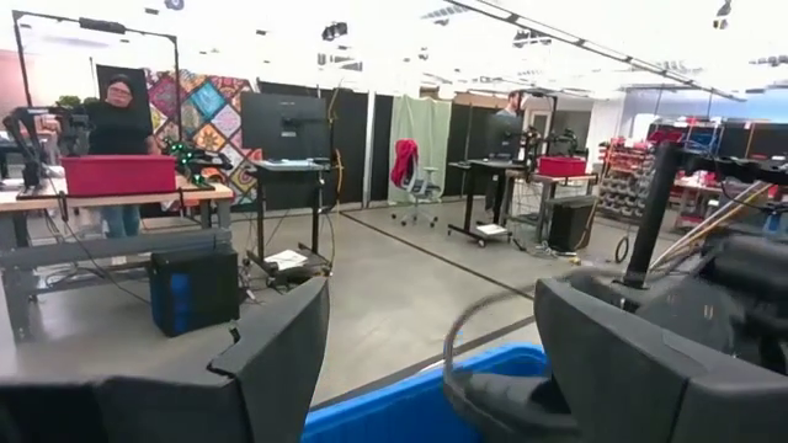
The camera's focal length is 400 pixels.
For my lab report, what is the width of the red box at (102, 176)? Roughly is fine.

23 centimetres.

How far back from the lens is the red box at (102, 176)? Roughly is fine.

225 centimetres.

